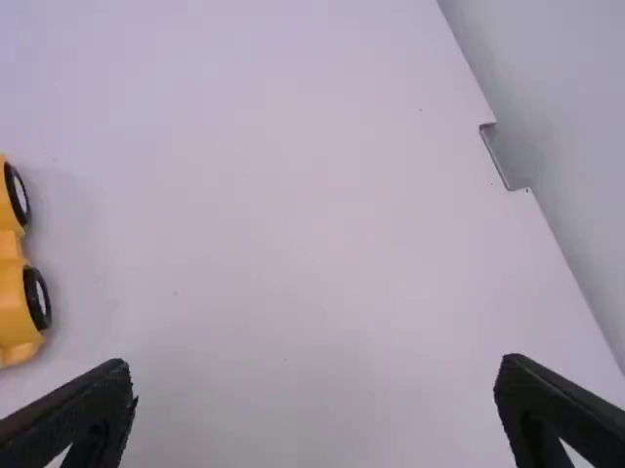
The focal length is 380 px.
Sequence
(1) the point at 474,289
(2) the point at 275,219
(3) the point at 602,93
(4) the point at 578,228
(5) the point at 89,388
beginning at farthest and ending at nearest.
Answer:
(4) the point at 578,228 > (3) the point at 602,93 > (1) the point at 474,289 > (2) the point at 275,219 > (5) the point at 89,388

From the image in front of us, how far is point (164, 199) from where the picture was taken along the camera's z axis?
20.8 centimetres

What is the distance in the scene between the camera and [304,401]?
0.666 ft

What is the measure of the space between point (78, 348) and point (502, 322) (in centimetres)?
26.5

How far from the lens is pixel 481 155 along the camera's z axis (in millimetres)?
328

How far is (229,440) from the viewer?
18.3 centimetres

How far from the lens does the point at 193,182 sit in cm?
21.7

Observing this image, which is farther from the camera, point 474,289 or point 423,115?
point 423,115

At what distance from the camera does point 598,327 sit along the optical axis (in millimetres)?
318

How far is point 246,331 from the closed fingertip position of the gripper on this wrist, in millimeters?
115

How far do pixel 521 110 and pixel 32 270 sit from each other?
0.390 metres

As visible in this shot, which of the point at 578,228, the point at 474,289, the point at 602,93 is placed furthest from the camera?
the point at 578,228

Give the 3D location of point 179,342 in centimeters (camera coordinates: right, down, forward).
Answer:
(-6.6, 5.1, 18.8)

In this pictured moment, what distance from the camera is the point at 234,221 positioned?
8.65 inches

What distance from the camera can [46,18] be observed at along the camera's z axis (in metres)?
0.214

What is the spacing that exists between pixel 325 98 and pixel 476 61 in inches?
7.92

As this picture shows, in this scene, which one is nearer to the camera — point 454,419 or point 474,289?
point 454,419

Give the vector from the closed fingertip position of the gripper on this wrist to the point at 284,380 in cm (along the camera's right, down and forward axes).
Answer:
(-1.6, 4.1, 10.8)

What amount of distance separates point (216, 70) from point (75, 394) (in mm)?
224

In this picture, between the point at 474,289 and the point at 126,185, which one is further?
the point at 474,289

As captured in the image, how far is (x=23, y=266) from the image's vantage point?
0.502 feet

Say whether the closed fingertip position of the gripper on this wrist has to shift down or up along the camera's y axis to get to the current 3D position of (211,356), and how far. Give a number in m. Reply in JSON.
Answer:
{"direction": "down", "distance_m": 0.025}

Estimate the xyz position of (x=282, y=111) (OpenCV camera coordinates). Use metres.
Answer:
(-0.021, -0.086, 0.259)

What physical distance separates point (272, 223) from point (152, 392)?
0.109 meters

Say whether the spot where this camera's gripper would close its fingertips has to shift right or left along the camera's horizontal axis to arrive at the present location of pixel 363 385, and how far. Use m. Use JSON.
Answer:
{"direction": "right", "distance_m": 0.028}

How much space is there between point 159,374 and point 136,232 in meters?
0.072

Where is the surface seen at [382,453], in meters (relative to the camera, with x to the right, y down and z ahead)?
(0.038, 0.119, 0.210)
